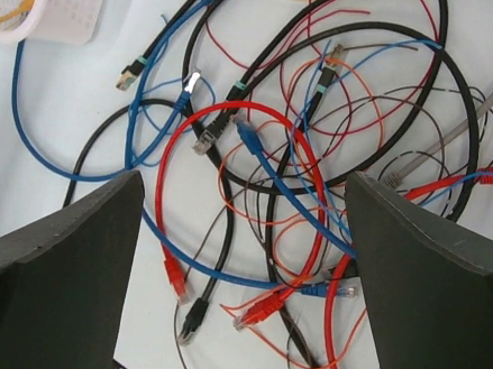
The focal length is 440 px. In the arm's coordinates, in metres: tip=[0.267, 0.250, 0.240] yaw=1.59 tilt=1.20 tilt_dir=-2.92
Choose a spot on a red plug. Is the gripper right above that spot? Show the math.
Red plug: pixel (175, 274)
Where the gripper would land: (375, 218)
Offset right in the image ≈ -0.177 m
Offset up in the image ≈ -0.045 m
Image right, in the arm's axes = (cos(yaw), sin(yaw)) = (cos(1.59), sin(1.59)) = (-0.019, 1.000)
Image up, in the arm's axes = (-sin(yaw), cos(yaw)) = (-1.000, -0.019)
Move = offset right * image right + offset up * image up = -0.177 * (-0.019, 1.000) + (-0.045) * (-1.000, -0.019) = (0.048, -0.176) m
Goal = tip + move = (0.267, 0.250) + (0.048, -0.176) = (0.315, 0.074) m
Distance to move = sqrt(0.048^2 + (-0.176)^2) = 0.182 m
Lined up (within 0.02 m)? 0.182 >= 0.02, so no
